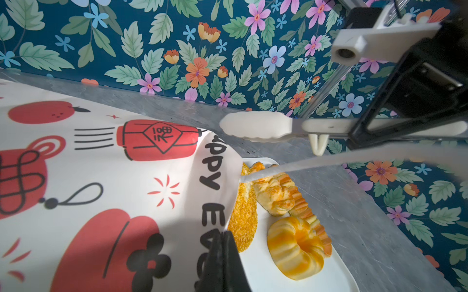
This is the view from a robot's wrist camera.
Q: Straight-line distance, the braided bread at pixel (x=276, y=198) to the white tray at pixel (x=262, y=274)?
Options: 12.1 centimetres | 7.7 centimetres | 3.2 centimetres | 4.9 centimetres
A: 12.1 centimetres
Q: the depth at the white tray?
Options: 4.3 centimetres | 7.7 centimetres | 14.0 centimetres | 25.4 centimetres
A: 25.4 centimetres
